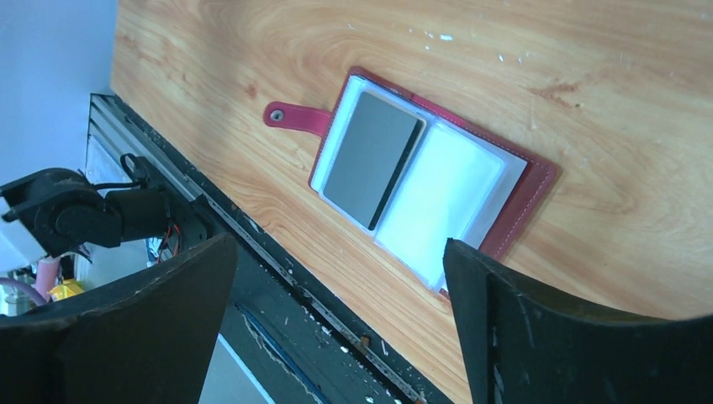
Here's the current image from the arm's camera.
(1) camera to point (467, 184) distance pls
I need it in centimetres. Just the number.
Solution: 21.1
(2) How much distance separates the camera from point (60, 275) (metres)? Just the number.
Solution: 0.783
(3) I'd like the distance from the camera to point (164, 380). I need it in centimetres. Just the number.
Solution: 9.4
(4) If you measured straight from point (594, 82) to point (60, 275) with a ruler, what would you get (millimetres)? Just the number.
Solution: 997
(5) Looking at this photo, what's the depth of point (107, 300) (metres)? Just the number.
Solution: 0.080
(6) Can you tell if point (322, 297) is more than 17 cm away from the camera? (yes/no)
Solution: Yes
